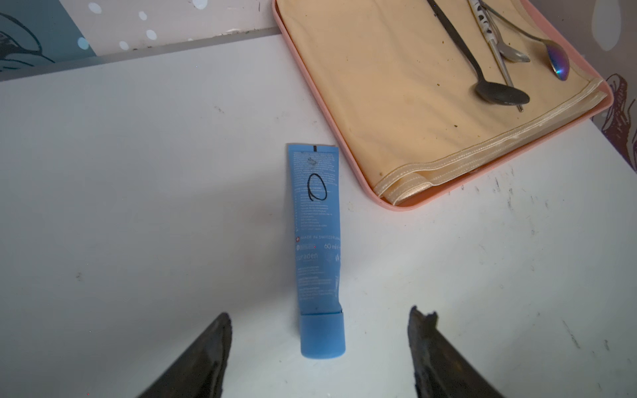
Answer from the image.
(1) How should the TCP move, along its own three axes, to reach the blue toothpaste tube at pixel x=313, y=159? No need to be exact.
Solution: left 0 cm, up 3 cm and forward 12 cm
